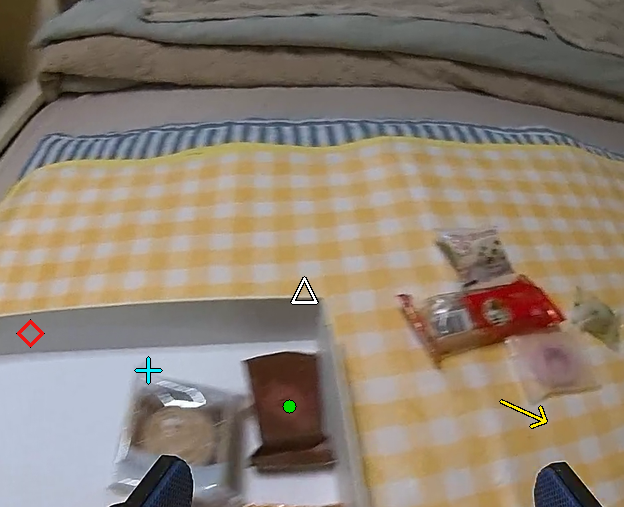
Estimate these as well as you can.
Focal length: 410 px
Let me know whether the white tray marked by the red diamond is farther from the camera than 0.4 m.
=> No.
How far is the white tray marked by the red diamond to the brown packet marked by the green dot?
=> 0.205 m.
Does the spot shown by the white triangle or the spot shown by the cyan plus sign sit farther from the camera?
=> The spot shown by the white triangle.
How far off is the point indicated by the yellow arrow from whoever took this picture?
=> 0.246 m.
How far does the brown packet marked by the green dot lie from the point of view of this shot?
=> 0.246 m.
